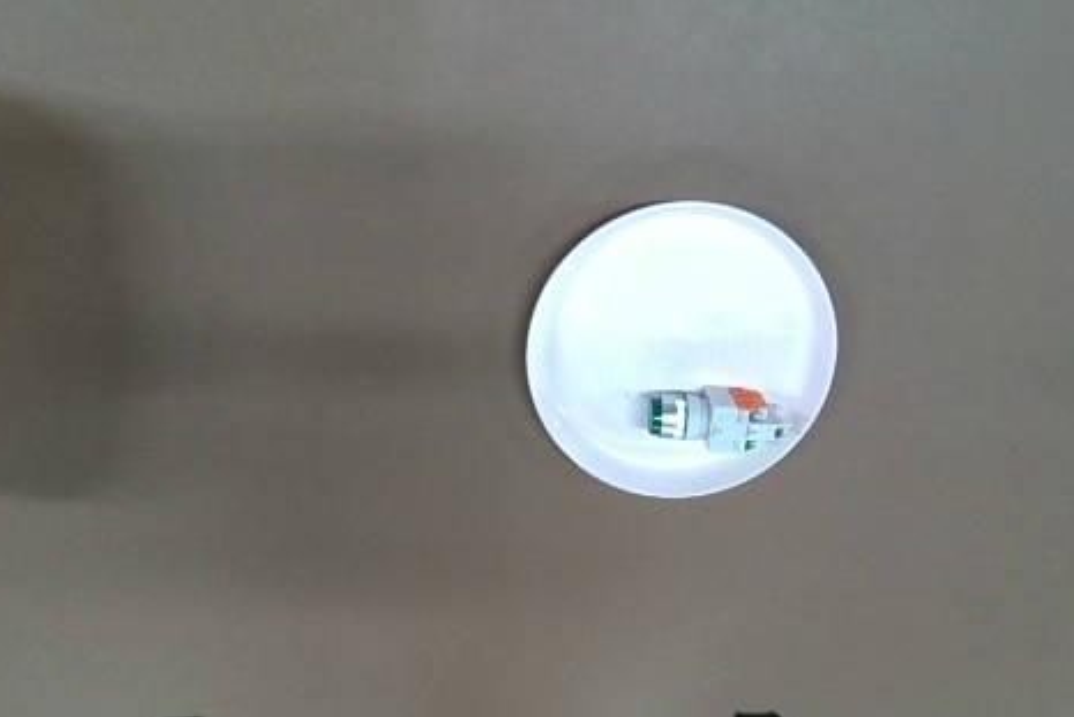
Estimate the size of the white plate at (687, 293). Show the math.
Physical size: about 18.5 cm
Edge pixels: (528, 349), (835, 349)
Apparent size = 835 - 528 = 307 px
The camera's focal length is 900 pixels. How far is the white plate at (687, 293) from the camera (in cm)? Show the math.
Distance = focal length * physical size / apparent size = 900 * 18.5 / 307 = 54.2 cm
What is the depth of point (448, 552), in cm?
60.1
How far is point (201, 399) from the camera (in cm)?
56.4
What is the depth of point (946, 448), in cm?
57.2
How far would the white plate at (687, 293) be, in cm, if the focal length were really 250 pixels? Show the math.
Distance = focal length * physical size / apparent size = 250 * 18.5 / 307 = 15.1 cm
